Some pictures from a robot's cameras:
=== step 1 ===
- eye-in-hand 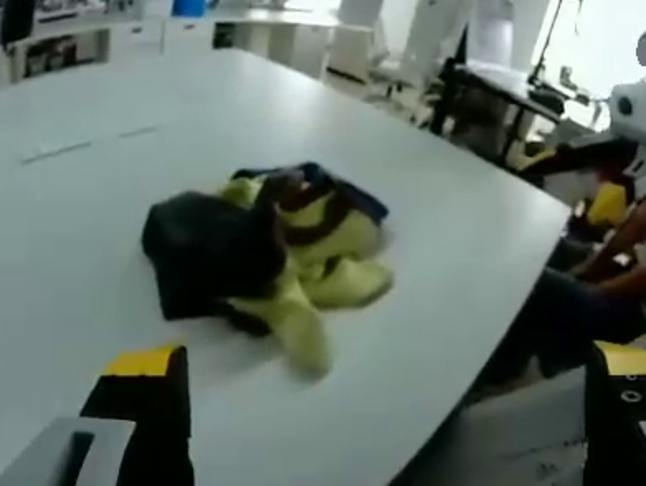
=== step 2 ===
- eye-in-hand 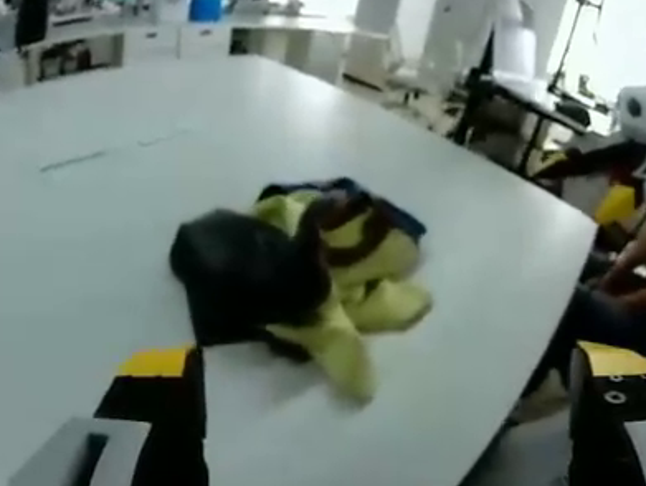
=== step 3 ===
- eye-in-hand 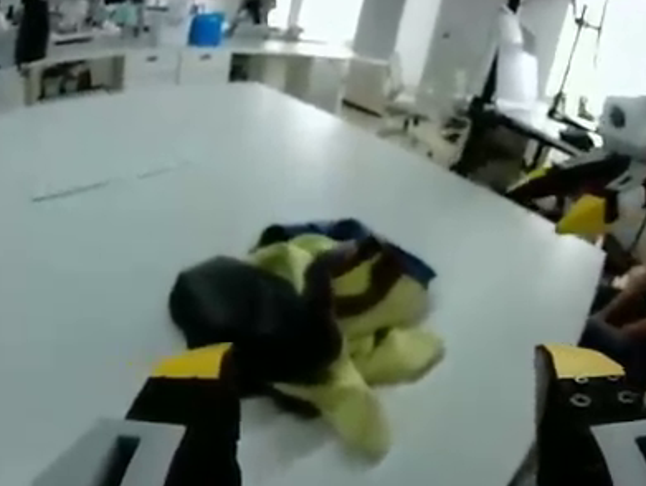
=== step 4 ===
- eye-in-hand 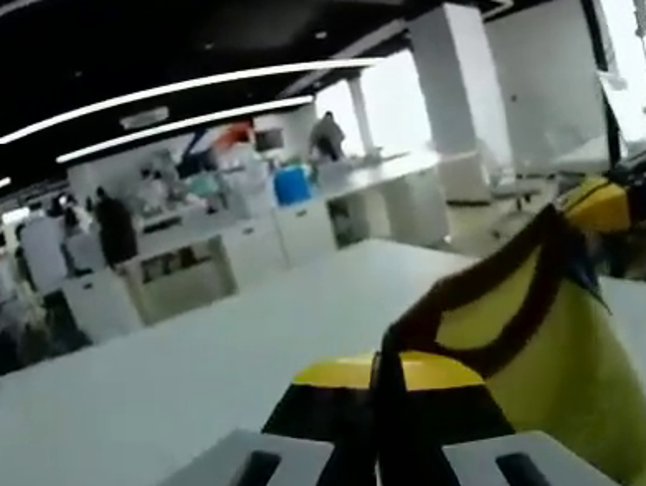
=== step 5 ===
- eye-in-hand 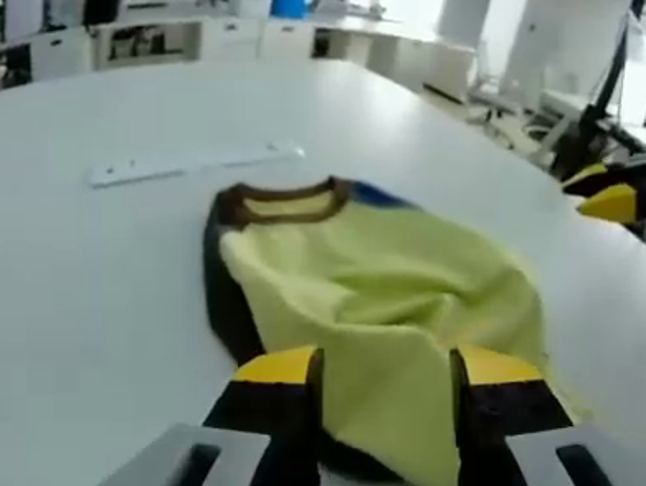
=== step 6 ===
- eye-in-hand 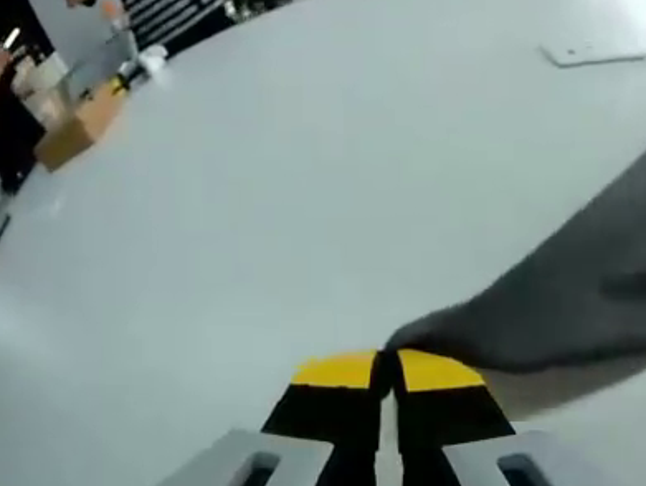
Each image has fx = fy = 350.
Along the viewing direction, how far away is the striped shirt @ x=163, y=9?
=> Estimated at 901 mm.
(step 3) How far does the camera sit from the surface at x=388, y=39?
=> It's roughly 3571 mm from the lens.
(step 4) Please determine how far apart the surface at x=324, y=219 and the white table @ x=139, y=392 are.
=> I'd say 2037 mm.
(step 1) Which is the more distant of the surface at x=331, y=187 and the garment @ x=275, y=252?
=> It would be the surface at x=331, y=187.
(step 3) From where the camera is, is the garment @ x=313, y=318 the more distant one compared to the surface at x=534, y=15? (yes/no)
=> No.
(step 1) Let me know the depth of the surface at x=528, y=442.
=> Maybe 157 mm.
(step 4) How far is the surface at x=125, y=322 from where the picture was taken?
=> 1940 mm or so.
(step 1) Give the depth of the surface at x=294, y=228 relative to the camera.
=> It's 323 mm away.
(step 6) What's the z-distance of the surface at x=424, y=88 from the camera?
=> That's 333 mm.
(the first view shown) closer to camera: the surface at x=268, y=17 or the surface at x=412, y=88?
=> It's the surface at x=268, y=17.
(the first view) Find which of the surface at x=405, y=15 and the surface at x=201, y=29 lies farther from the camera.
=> The surface at x=405, y=15, I'd say.
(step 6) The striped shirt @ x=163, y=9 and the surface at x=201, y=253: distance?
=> My estimate is 1061 mm.
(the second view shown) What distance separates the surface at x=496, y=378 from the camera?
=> Roughly 246 mm.
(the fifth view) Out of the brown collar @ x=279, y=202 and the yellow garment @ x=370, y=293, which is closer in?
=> The yellow garment is the nearer one.
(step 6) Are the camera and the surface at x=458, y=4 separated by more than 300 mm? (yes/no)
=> Yes.
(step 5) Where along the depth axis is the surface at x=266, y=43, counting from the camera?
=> Maybe 2029 mm.
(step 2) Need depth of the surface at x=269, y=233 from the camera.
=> It's roughly 258 mm from the lens.
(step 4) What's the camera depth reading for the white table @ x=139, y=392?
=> Maybe 572 mm.
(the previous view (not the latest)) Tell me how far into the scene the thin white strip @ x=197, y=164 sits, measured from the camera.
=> Around 419 mm.
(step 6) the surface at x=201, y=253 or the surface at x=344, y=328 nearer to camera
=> The surface at x=344, y=328, I think.
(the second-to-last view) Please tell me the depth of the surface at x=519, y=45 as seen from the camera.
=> I'd say 3536 mm.
